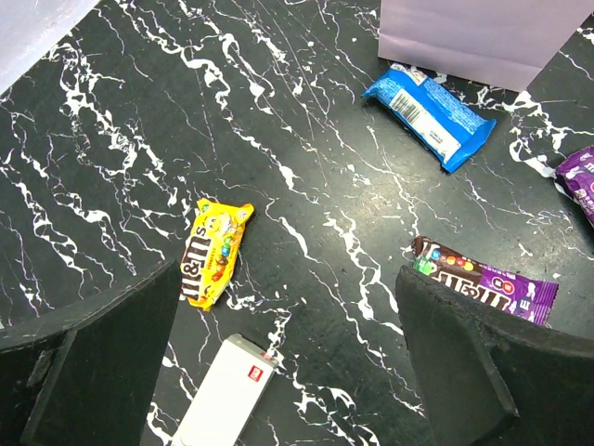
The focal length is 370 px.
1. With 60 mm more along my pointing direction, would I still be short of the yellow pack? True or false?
True.
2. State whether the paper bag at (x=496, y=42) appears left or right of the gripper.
right
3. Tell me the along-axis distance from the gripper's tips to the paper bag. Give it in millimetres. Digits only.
236
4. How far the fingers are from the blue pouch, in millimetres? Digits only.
280
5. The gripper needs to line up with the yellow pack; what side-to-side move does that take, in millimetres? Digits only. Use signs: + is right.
-83
